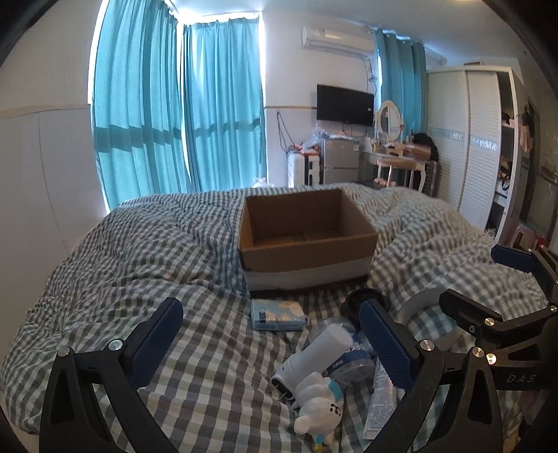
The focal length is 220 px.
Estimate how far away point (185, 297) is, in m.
0.25
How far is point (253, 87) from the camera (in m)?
1.97
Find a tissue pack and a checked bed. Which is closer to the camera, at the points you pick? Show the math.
Tissue pack: pixel (279, 315), depth ~ 27.7 cm
Checked bed: pixel (140, 251), depth ~ 34.2 cm
Depths: 27.7 < 34.2
Closer: tissue pack
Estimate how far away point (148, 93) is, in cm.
112.6
